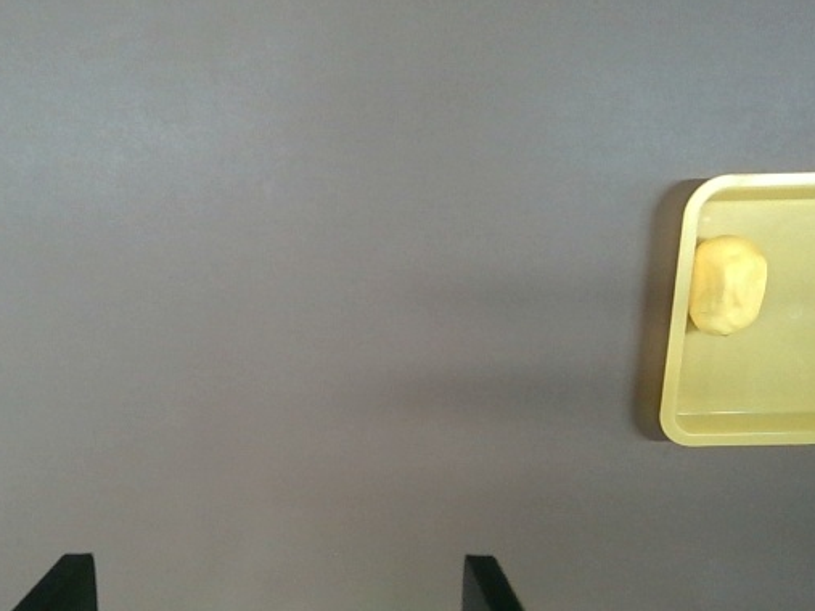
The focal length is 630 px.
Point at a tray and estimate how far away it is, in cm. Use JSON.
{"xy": [749, 386], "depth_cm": 62.4}
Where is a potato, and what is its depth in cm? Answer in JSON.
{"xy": [730, 269], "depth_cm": 56.9}
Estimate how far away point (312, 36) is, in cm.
56.3
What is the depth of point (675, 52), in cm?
55.4
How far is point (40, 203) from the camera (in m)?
0.607
